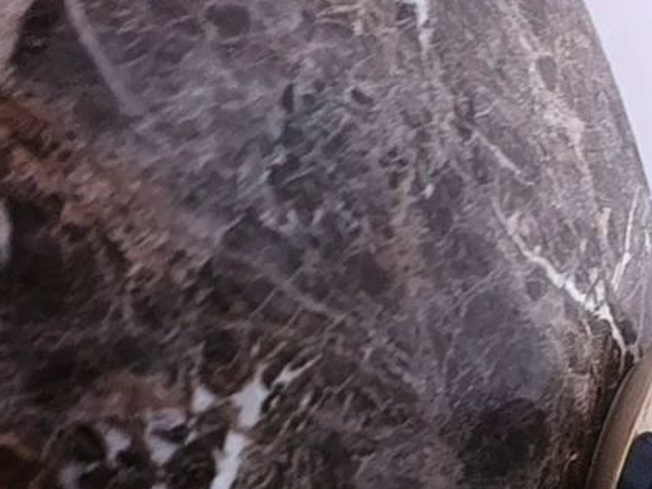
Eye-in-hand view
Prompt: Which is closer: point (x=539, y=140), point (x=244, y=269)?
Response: It looks like point (x=244, y=269) is nearer.

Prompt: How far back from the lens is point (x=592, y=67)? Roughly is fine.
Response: It's 9 inches away.

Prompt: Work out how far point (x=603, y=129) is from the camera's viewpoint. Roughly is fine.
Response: Its depth is about 9 inches.

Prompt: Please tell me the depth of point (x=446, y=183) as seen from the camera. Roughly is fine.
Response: That's 6 inches.

